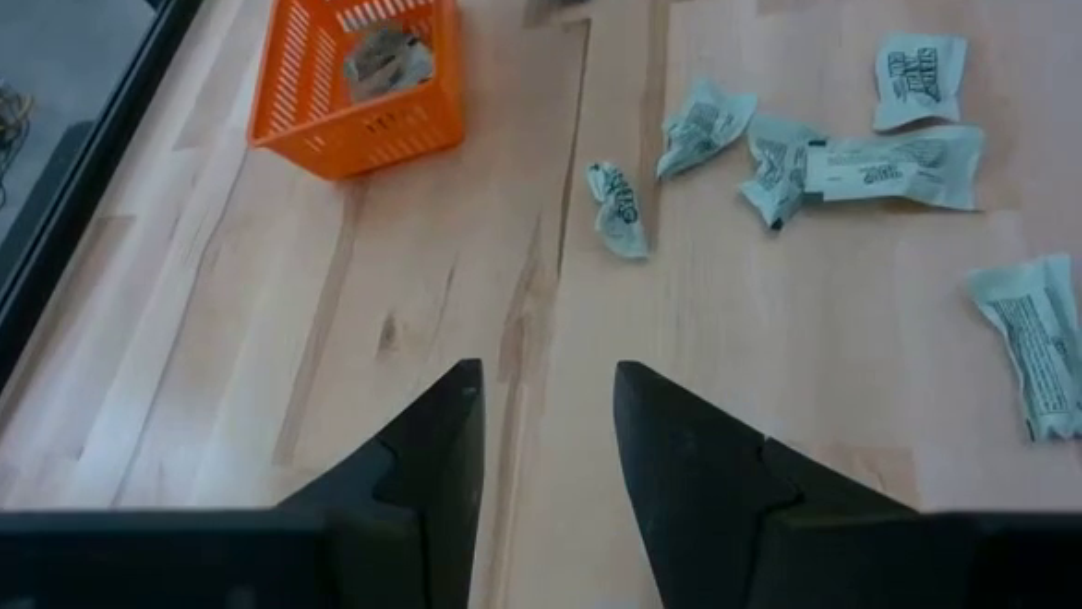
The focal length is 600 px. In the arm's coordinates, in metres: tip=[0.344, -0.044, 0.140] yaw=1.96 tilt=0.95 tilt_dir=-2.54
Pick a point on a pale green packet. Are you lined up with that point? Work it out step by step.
Pale green packet: at (1021, 294)
Spot straight below the gripper: (631, 524)
Gap right in the image: about 0.142 m
Gap up in the image: about 0.063 m
Image right, in the arm's axes = (cos(yaw), sin(yaw)) = (cos(1.96), sin(1.96)) = (-0.379, 0.925)
Image up, in the arm's axes = (-sin(yaw), cos(yaw)) = (-0.925, -0.379)
Move = gap right * image right + gap up * image up = 0.142 * (-0.379, 0.925) + 0.063 * (-0.925, -0.379) = (-0.112, 0.107) m
Goal = tip + move = (0.344, -0.044) + (-0.112, 0.107) = (0.232, 0.063) m
Length of the move = sqrt((-0.112)^2 + 0.107^2) = 0.155 m
Lined up (within 0.02 m)? 0.155 >= 0.02, so no
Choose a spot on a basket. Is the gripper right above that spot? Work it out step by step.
Basket: at (340, 137)
Spot straight below the gripper: (631, 524)
Gap right in the image: about -0.122 m
Gap up in the image: about 0.190 m
Image right, in the arm's axes = (cos(yaw), sin(yaw)) = (cos(1.96), sin(1.96)) = (-0.379, 0.925)
Image up, in the arm's axes = (-sin(yaw), cos(yaw)) = (-0.925, -0.379)
Move = gap right * image right + gap up * image up = -0.122 * (-0.379, 0.925) + 0.190 * (-0.925, -0.379) = (-0.130, -0.185) m
Goal = tip + move = (0.344, -0.044) + (-0.130, -0.185) = (0.214, -0.229) m
Length of the move = sqrt((-0.130)^2 + (-0.185)^2) = 0.226 m
Lined up (within 0.02 m)? 0.226 >= 0.02, so no
